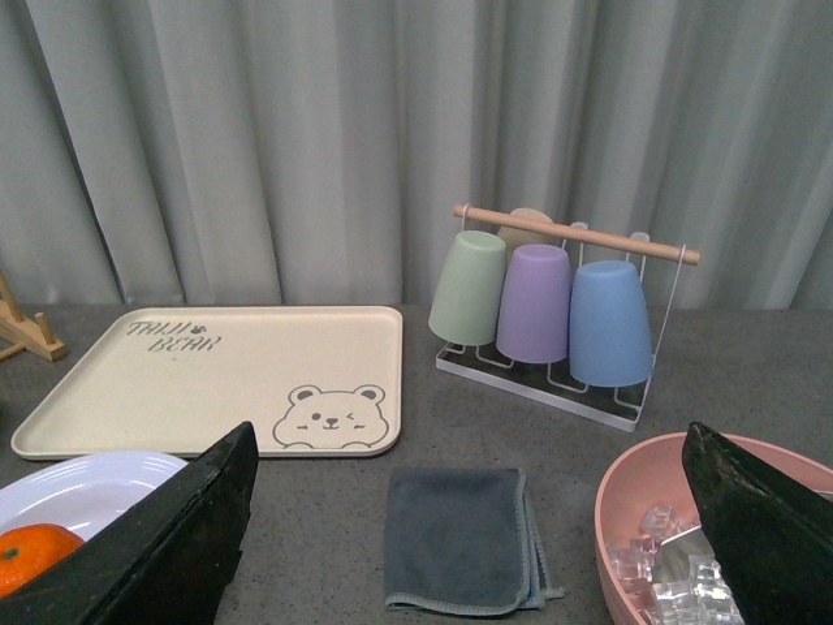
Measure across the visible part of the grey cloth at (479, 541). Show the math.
Actual span ≈ 12.1 cm
Endpoints: (385, 541), (540, 541)
Apparent span = 540 − 385 = 155 px
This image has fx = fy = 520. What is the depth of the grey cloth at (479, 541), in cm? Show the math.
Depth = focal length × actual span / apparent span = 520 × 12.1 / 155 = 40.6 cm
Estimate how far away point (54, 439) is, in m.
0.516
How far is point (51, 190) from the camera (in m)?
0.656
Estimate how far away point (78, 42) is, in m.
0.556
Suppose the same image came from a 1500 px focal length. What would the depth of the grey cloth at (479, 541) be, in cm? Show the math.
Depth = focal length × actual span / apparent span = 1500 × 12.1 / 155 = 117.1 cm
